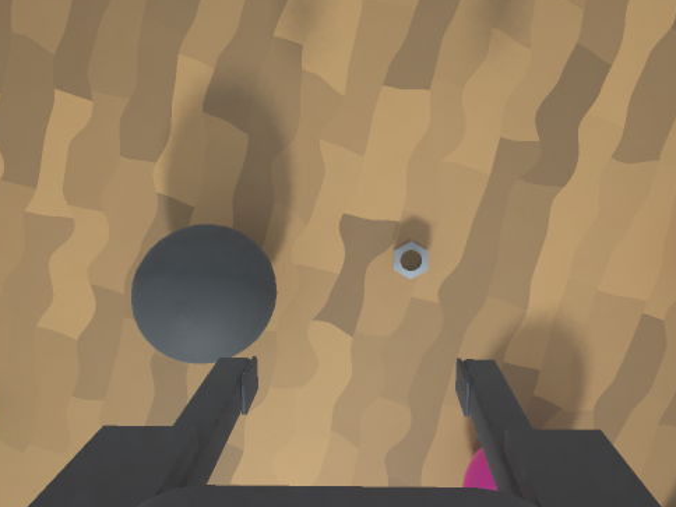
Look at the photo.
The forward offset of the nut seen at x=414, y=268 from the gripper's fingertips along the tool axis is 0.079 m.
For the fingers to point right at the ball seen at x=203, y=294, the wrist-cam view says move up.
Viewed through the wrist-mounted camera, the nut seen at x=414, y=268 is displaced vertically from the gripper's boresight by 0.013 m up.
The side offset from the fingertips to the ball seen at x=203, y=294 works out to 0.058 m left.
